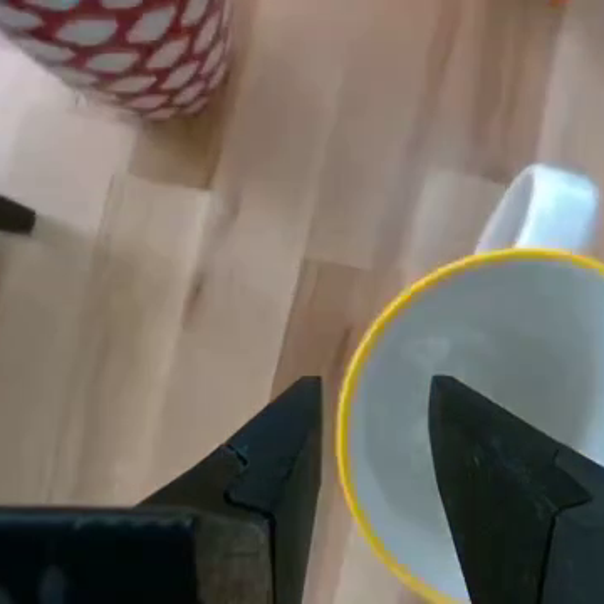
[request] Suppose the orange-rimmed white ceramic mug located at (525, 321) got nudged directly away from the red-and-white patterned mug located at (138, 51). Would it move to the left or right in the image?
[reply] right
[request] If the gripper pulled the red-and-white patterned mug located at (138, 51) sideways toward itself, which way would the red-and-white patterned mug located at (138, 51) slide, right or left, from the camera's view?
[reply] right
